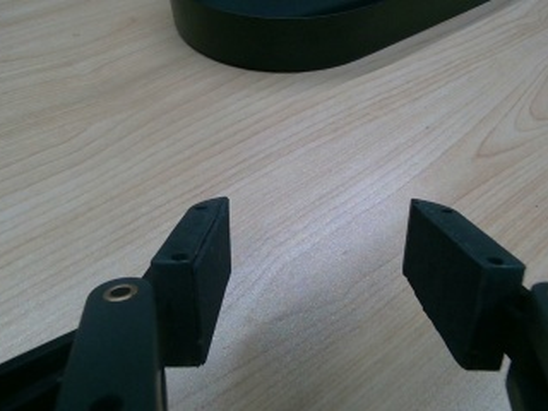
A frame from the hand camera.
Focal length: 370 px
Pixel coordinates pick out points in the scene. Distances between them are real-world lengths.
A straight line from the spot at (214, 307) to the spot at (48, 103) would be 17.4 cm long.
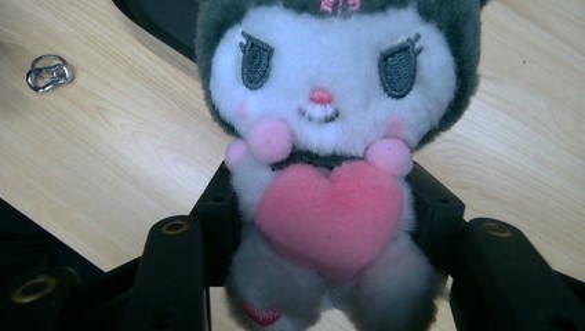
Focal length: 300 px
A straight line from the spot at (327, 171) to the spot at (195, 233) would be 3.5 cm long.
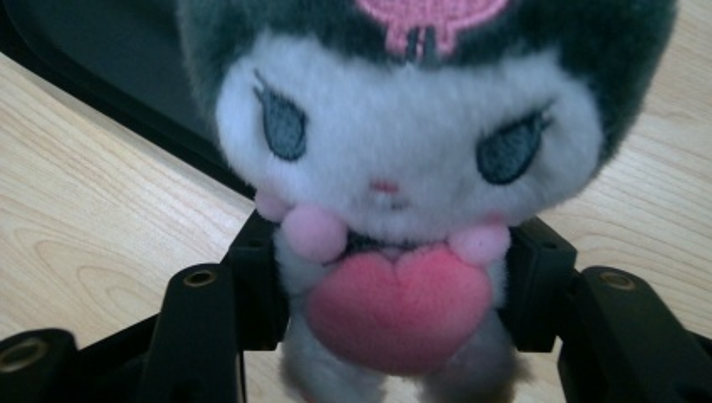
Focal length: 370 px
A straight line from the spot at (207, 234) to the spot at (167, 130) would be 6.1 cm long.
